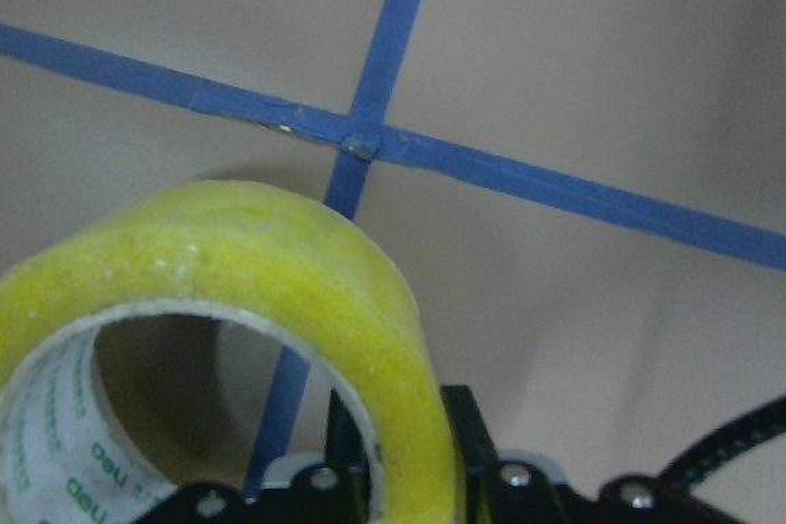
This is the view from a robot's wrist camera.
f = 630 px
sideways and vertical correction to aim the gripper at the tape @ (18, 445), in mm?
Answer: left: 93; down: 1
